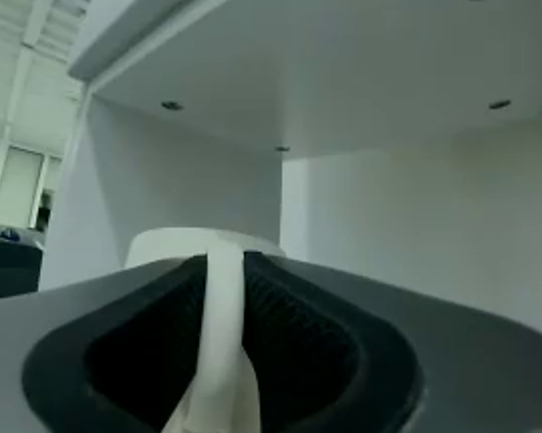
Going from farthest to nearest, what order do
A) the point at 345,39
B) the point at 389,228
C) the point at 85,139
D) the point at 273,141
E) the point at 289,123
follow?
the point at 389,228 → the point at 273,141 → the point at 289,123 → the point at 85,139 → the point at 345,39

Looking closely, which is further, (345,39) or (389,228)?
(389,228)

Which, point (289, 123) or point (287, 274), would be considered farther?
point (289, 123)

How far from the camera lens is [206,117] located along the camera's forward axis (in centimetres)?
21.1

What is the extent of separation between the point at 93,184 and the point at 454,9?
0.708 feet

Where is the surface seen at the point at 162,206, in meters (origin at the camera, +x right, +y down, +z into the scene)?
(-0.080, -0.005, 0.221)

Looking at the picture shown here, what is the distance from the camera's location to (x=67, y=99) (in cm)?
262.2

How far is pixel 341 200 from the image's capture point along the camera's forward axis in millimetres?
341

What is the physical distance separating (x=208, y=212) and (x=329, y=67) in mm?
159

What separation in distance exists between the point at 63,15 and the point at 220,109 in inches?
89.55

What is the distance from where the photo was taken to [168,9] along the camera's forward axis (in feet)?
0.37

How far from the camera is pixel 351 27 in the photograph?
0.352 ft

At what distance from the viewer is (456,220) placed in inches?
10.57

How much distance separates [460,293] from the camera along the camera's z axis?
26.6cm

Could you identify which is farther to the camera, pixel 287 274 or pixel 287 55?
pixel 287 55

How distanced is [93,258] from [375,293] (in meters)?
0.17

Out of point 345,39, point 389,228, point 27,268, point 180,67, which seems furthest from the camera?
point 27,268

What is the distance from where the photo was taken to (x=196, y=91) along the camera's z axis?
16.9cm

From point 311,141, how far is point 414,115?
0.09 meters

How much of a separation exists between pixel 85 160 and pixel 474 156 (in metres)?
0.32

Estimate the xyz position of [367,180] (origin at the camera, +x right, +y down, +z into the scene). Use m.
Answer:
(0.102, -0.035, 0.323)

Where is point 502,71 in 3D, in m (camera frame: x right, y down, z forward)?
(0.127, -0.066, 0.132)

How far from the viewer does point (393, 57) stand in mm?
128
